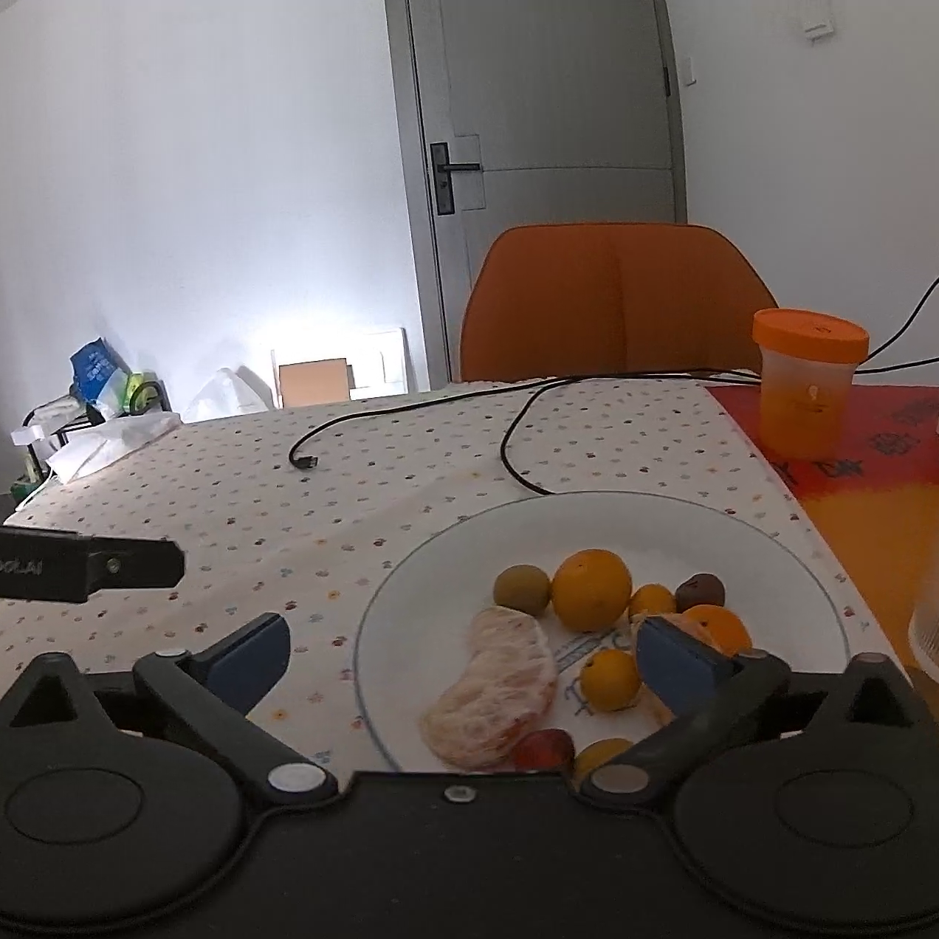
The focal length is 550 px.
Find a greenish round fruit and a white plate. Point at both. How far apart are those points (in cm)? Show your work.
Greenish round fruit: at (523, 589), depth: about 25.7 cm
White plate: at (777, 547), depth: about 23.4 cm
Gap in the image plane: about 12.5 cm
Depth gap = 25.7 - 23.4 = 2.3 cm
Straight-line distance = sqrt(gap in the image plane^2 + depth gap^2) = sqrt(12.5^2 + 2.3^2) = 12.7 cm
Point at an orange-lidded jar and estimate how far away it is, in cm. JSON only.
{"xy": [807, 392], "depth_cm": 35.5}
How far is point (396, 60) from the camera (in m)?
1.282
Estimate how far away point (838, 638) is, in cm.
17.9
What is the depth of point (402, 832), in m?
0.048
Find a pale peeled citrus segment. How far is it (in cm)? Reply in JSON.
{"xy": [497, 695], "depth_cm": 20.1}
